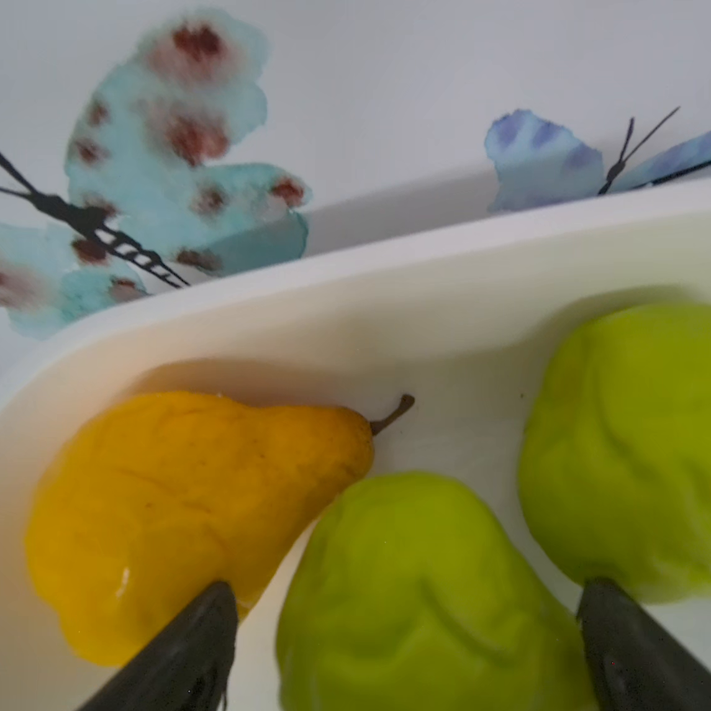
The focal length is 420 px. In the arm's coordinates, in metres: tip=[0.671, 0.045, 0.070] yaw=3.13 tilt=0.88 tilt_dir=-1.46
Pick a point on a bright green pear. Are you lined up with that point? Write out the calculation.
Bright green pear: at (670, 500)
Where the gripper would land if it went straight down: (400, 608)
Error right in the picture ≈ 0.057 m
Error up in the picture ≈ 0.020 m
Picture right, in the arm's axes = (cos(yaw), sin(yaw)) = (cos(3.13), sin(3.13)) = (-1.000, 0.012)
Picture up, in the arm's axes = (-sin(yaw), cos(yaw)) = (-0.012, -1.000)
Move = error right × picture right + error up × picture up = 0.057 × (-1.000, 0.012) + 0.020 × (-0.012, -1.000) = (-0.057, -0.019) m
Target = tip + move = (0.671, 0.045) + (-0.057, -0.019) = (0.614, 0.026) m
Distance to move = √((-0.057)² + (-0.019)²) = 0.060 m
Lined up (within 0.02 m)? 0.060 ≥ 0.02, so no
